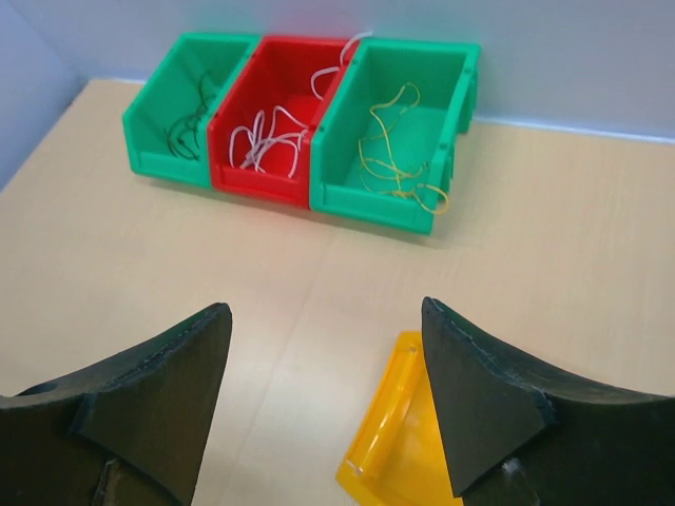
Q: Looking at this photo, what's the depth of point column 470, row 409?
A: Point column 470, row 409 sits about 3.8 in away.
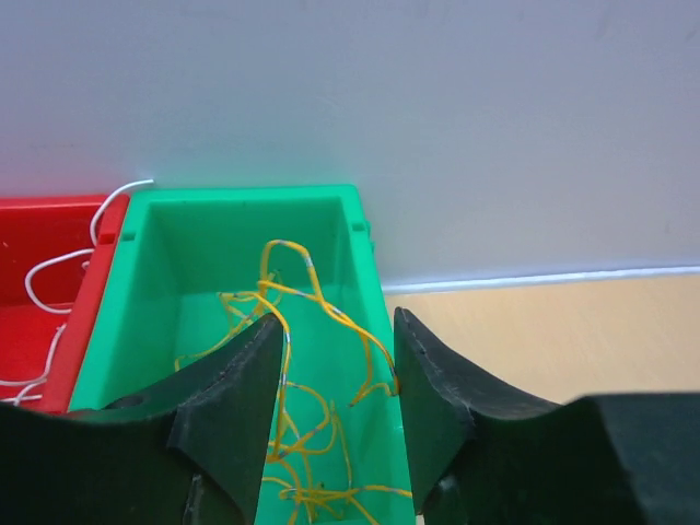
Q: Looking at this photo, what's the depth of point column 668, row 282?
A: Point column 668, row 282 sits about 12.5 in away.
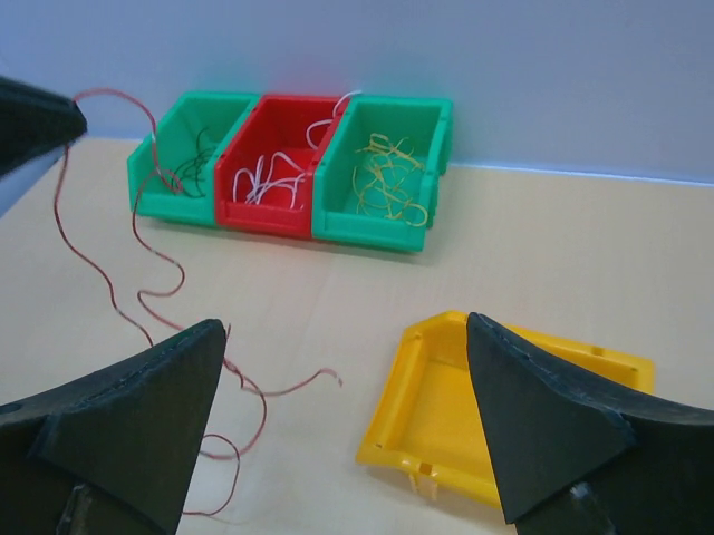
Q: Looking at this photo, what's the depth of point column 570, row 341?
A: Point column 570, row 341 sits about 12.1 in away.
